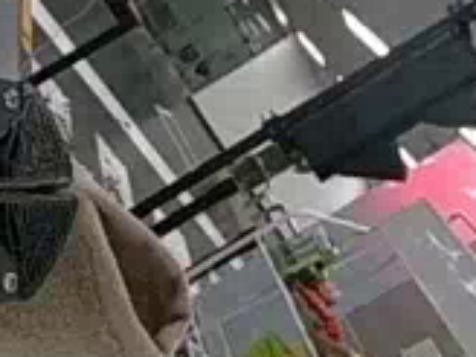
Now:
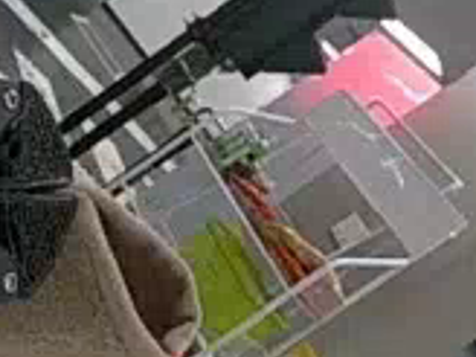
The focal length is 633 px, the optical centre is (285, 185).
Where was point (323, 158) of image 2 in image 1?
[398, 271]
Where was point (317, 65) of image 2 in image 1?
[397, 171]
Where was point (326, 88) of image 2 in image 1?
[405, 197]
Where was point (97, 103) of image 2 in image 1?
[168, 192]
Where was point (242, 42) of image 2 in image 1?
[319, 142]
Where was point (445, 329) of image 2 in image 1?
out of view
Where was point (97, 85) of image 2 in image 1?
[172, 176]
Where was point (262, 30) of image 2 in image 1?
[341, 131]
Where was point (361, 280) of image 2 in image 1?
out of view
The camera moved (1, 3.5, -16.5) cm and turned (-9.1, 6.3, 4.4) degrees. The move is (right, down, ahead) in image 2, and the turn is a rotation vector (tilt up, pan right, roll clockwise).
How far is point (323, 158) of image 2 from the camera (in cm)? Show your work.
Same point in image 1: (398, 271)
Lens distortion: small
With the camera's turn undone = (398, 271) rotated by (9.1, -6.3, -4.4) degrees = (329, 163)
Parallax in x = 329 - 323 = 6 px, too small to triangulate
Depth by eye ≈ 268.7 cm
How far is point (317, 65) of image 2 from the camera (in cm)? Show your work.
Same point in image 1: (397, 171)
Lens distortion: small
With the camera's turn undone = (397, 171) rotated by (9.1, -6.3, -4.4) degrees = (322, 64)
Parallax in x = 322 - 317 = 5 px, too small to triangulate
Depth by eye ≈ 250.8 cm
